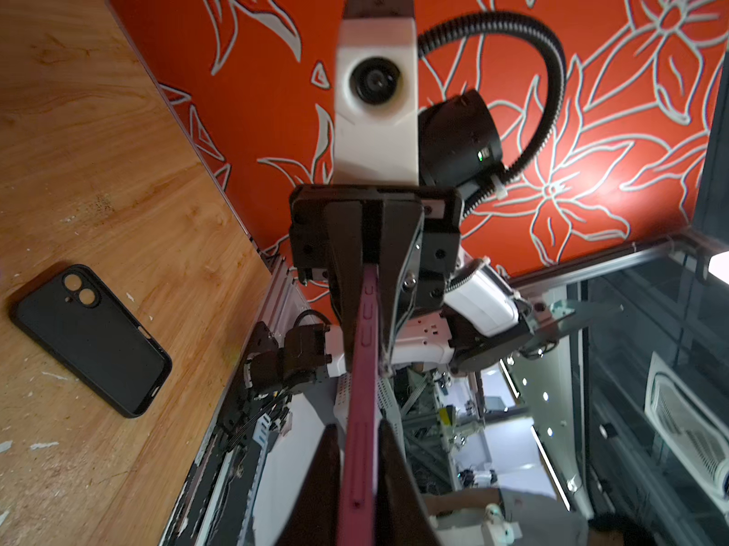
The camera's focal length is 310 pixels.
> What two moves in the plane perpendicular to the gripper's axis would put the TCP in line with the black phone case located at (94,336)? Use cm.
left 25.2 cm, down 11.0 cm
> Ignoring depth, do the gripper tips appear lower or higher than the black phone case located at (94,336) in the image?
lower
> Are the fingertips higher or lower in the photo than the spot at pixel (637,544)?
higher
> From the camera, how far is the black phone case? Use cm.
30.4 cm
